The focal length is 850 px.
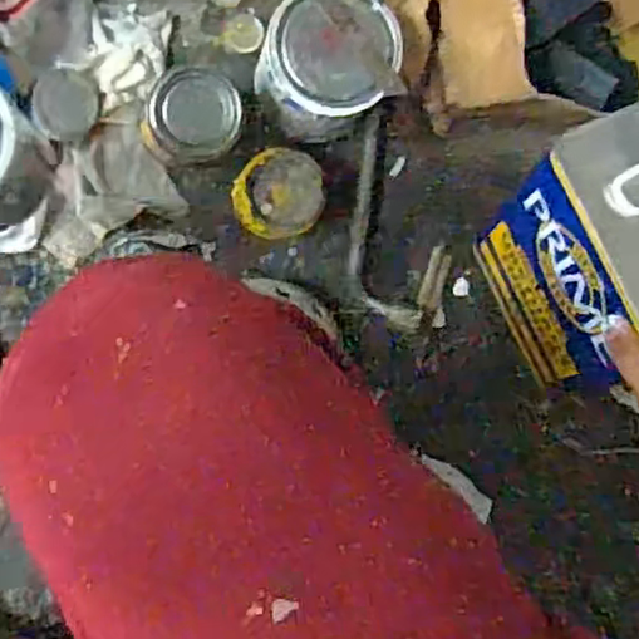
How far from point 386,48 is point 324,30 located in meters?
0.051

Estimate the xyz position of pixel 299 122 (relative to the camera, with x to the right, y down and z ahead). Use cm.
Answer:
(-1.7, -16.2, 67.8)

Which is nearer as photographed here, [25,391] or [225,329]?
[25,391]

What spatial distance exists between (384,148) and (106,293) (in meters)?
0.443

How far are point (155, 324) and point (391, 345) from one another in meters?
0.434

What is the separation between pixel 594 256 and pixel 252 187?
288mm

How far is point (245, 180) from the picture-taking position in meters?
0.727

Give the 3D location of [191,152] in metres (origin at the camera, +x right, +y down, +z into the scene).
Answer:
(-0.116, -0.152, 0.752)

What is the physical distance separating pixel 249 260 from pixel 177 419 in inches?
15.38

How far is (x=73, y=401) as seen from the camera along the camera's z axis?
376 millimetres

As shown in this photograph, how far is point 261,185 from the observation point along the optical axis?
708 millimetres

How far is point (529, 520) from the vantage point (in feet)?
2.478

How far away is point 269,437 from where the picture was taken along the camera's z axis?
421 millimetres

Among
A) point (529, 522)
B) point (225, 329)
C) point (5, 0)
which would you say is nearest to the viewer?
point (225, 329)

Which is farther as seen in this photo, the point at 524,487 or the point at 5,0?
the point at 524,487

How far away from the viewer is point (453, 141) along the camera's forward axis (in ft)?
2.568

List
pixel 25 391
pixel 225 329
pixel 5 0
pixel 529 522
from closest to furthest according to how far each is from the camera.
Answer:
pixel 25 391
pixel 225 329
pixel 5 0
pixel 529 522

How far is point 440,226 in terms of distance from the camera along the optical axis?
79.9cm

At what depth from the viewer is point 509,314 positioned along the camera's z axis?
29.54 inches

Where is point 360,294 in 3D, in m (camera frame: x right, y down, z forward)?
(0.037, -0.027, 0.794)

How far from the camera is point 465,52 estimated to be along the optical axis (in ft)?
2.325

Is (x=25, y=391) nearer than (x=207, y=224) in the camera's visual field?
Yes

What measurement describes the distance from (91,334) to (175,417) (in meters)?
0.056
